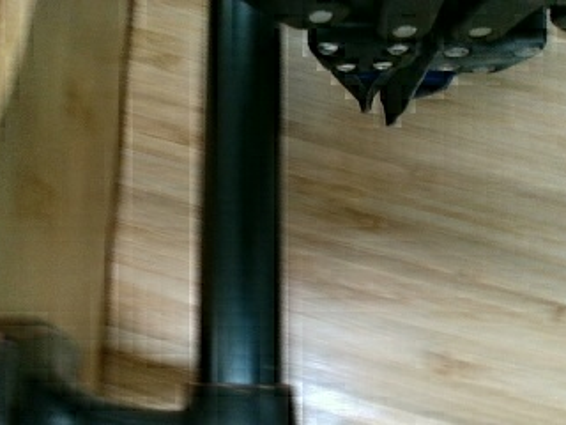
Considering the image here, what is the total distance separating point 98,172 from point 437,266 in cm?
12.7

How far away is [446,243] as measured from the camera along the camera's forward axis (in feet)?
0.678

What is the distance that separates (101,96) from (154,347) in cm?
9.1

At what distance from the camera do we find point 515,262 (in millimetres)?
206

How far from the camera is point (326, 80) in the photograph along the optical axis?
22.1 cm

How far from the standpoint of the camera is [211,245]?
0.433 feet

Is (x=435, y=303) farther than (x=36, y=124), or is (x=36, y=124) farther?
(x=435, y=303)

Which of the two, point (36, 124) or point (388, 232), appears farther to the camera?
point (388, 232)

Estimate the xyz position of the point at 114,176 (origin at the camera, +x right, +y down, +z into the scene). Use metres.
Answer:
(-0.063, -0.014, 0.204)

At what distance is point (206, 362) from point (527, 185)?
0.489 feet

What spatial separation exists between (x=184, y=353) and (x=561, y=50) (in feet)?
0.631

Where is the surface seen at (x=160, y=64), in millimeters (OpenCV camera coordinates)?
(-50, -60, 220)

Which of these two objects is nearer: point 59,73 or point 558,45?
point 59,73

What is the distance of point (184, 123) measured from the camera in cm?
21.5

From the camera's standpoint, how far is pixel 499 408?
7.62 inches

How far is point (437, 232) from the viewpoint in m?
0.208

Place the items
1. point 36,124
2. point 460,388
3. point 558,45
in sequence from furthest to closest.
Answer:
1. point 558,45
2. point 460,388
3. point 36,124

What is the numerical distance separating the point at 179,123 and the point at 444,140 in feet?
0.344

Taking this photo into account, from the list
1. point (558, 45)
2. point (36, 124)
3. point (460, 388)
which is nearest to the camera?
point (36, 124)

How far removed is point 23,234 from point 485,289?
0.513 ft

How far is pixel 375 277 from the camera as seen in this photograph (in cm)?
20.3

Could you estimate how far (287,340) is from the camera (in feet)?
0.650

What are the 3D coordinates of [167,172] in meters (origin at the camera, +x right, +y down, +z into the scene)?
(-0.045, -0.015, 0.210)
